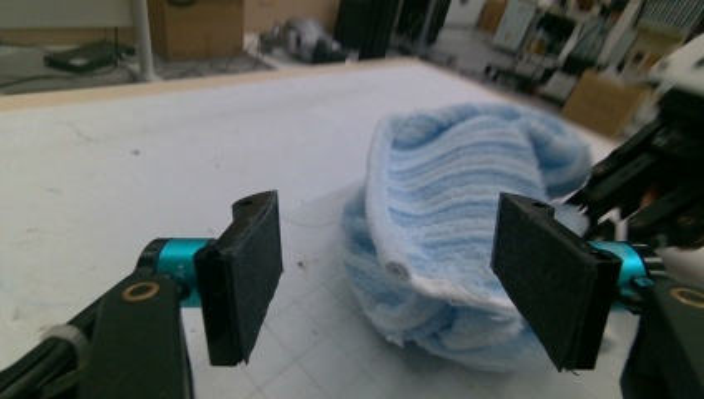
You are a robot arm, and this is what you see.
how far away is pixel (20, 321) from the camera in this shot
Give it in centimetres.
14.9 centimetres

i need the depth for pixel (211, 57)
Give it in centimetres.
224.6 centimetres

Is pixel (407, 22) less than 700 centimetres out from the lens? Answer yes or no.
Yes

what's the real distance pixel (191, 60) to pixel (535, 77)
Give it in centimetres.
285.4 centimetres

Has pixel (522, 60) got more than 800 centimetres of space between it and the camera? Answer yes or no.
No

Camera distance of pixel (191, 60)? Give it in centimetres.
216.6 centimetres

